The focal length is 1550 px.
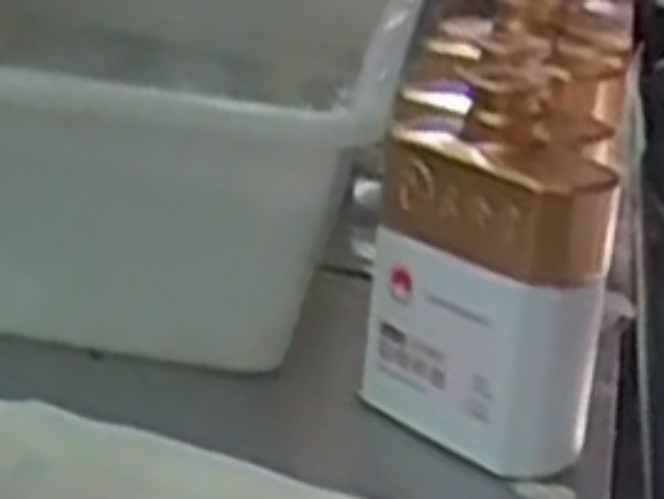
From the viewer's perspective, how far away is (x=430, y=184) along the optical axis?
698 mm

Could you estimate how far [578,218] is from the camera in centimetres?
66.3

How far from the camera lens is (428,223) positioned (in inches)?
27.88

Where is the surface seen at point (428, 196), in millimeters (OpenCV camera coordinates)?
(43, -24, 699)

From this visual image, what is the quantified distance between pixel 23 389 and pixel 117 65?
599 millimetres

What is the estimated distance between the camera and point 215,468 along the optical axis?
26.58 inches

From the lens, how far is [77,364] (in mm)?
763

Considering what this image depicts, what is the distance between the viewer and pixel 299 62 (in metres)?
1.200

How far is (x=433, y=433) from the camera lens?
0.731 metres

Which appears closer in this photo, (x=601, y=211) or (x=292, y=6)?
(x=601, y=211)

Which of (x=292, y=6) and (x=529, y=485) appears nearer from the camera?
(x=529, y=485)

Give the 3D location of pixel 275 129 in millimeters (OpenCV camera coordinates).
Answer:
(-26, -56, 720)

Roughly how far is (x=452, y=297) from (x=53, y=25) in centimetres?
66.8

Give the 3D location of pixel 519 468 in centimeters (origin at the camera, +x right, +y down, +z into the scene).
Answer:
(8.5, 9.9, 71.0)

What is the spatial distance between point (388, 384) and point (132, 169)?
159 millimetres

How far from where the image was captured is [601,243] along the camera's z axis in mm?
670

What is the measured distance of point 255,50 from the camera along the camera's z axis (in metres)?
1.223

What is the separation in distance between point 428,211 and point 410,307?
0.165 feet

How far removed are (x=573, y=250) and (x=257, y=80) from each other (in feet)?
2.033

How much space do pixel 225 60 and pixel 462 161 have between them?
23.14 inches
